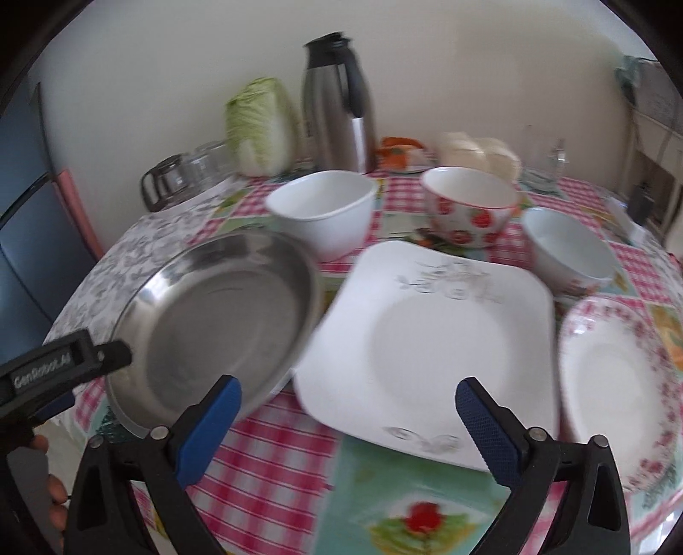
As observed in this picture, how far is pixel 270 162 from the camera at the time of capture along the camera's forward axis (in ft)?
1.454

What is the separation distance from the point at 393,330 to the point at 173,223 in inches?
19.57

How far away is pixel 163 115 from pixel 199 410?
895 mm

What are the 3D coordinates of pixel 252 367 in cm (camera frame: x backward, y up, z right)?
(-20.2, -5.5, -7.8)

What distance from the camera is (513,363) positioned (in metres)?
0.159

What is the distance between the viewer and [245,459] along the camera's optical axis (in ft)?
0.483

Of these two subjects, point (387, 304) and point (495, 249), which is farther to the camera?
point (495, 249)

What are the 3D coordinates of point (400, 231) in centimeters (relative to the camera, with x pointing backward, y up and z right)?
(-29.6, 8.2, 6.4)

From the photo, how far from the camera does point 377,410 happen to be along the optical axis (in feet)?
0.510

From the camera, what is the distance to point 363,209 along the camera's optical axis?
0.771ft

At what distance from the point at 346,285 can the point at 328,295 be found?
0.134ft

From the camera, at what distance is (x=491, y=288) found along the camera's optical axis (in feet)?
0.651

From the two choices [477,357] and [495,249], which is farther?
[495,249]

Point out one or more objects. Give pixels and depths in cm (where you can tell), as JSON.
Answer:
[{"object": "strawberry bowl", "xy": [469, 214], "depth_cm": 21.4}, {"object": "floral plate", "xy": [614, 384]}, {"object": "square white plate", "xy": [439, 341], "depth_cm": 18.7}, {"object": "pale bowl", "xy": [568, 260]}]

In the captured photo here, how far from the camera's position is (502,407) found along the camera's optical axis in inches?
2.92

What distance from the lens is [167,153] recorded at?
1.958ft

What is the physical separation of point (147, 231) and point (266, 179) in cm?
30.3
